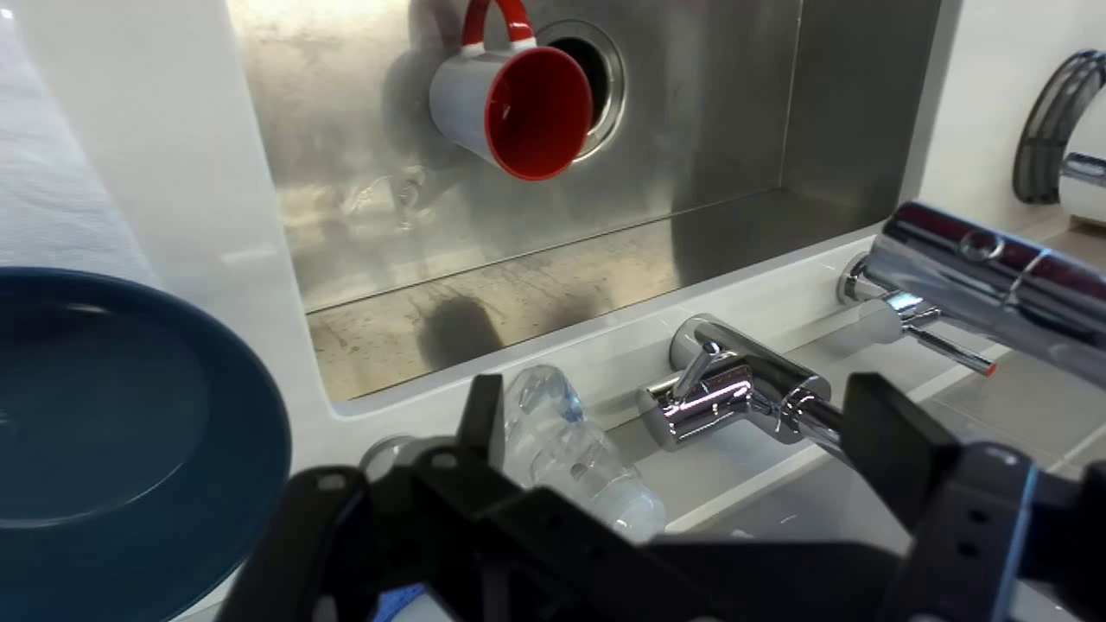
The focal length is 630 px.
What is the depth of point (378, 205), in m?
0.501
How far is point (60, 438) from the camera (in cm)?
28.4
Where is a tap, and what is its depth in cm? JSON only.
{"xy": [739, 383], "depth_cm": 42.8}
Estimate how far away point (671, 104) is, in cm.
62.0
